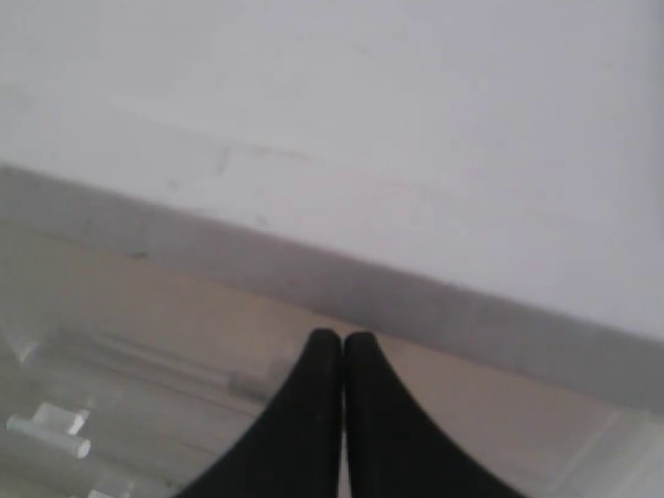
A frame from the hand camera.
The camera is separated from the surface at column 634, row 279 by 0.08 metres.
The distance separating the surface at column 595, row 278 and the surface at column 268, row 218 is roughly 0.05 metres.
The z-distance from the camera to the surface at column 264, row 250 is 0.09 metres.
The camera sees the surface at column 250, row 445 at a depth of 0.08 metres.
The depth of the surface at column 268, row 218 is 0.09 metres.
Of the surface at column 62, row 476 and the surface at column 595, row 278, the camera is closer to the surface at column 595, row 278.
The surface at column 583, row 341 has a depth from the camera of 0.08 metres.
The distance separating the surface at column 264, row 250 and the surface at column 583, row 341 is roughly 0.05 metres.
